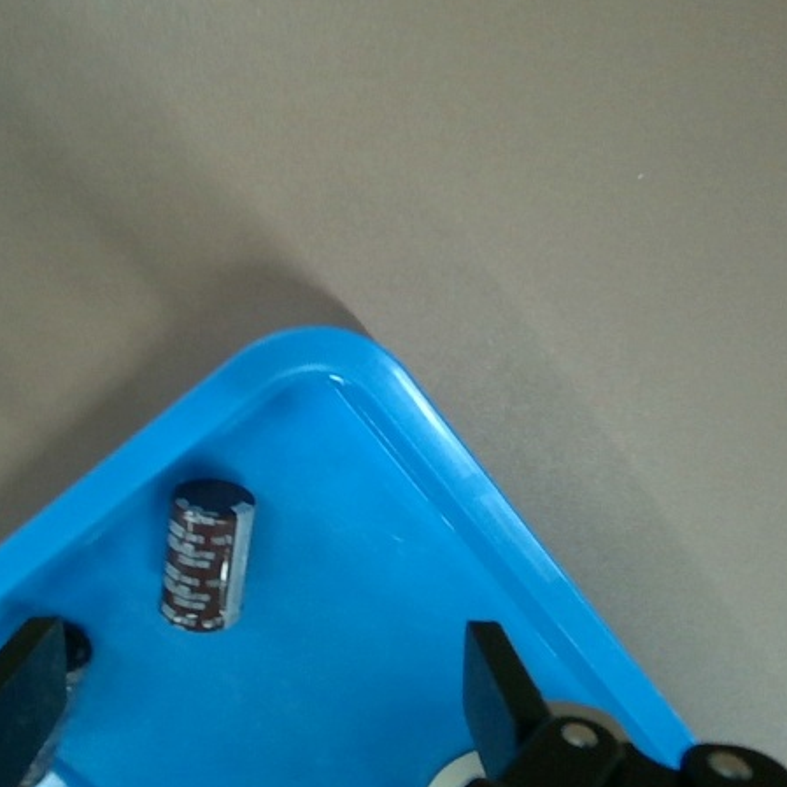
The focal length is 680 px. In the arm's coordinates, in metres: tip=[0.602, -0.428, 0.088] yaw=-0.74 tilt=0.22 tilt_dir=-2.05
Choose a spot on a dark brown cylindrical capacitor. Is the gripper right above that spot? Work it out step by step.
Dark brown cylindrical capacitor: pixel (209, 510)
Spot straight below the gripper: (264, 497)
Gap right in the image ≈ -0.017 m
Gap up in the image ≈ 0.009 m
Image right, in the arm's axes = (cos(yaw), sin(yaw)) = (cos(-0.74), sin(-0.74)) = (0.738, -0.674)
Image up, in the arm's axes = (-sin(yaw), cos(yaw)) = (0.674, 0.738)
Move = gap right × image right + gap up × image up = -0.017 × (0.738, -0.674) + 0.009 × (0.674, 0.738) = (-0.006, 0.018) m
Goal = tip + move = (0.602, -0.428) + (-0.006, 0.018) = (0.596, -0.410) m
Distance to move = √((-0.006)² + 0.018²) = 0.019 m
Lined up (within 0.02 m)? 0.019 < 0.02, so yes
